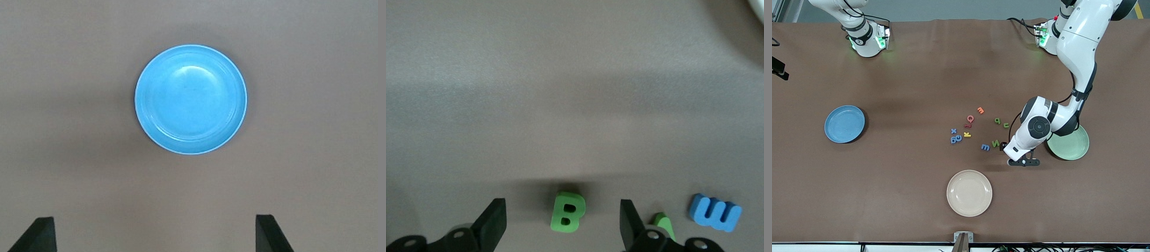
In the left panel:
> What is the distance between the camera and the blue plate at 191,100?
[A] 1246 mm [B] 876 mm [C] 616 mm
C
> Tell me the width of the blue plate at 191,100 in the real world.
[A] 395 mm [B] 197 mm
B
